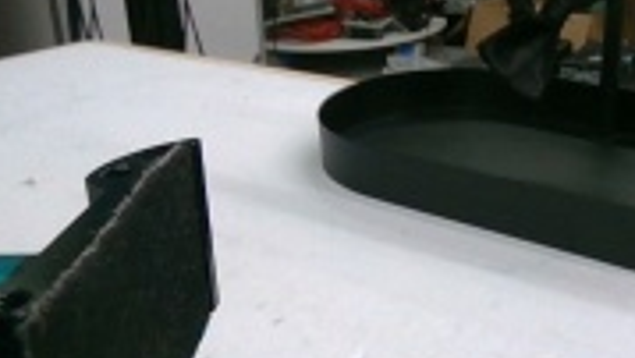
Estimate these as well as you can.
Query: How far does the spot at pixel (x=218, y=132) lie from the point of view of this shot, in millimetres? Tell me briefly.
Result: In this image, the depth of the spot at pixel (x=218, y=132) is roughly 523 millimetres.
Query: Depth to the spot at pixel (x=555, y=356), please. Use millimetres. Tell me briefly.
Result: From the viewpoint of this photo, the spot at pixel (x=555, y=356) is 269 millimetres away.
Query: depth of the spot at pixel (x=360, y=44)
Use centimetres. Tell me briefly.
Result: Along the camera's viewing axis, the spot at pixel (x=360, y=44) is 295.2 centimetres out.
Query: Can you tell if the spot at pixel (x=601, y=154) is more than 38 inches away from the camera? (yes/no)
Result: No
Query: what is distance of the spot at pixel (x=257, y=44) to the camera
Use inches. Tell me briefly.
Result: The spot at pixel (x=257, y=44) is at a depth of 107.0 inches.
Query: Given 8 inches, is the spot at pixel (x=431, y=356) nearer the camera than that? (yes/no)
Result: No
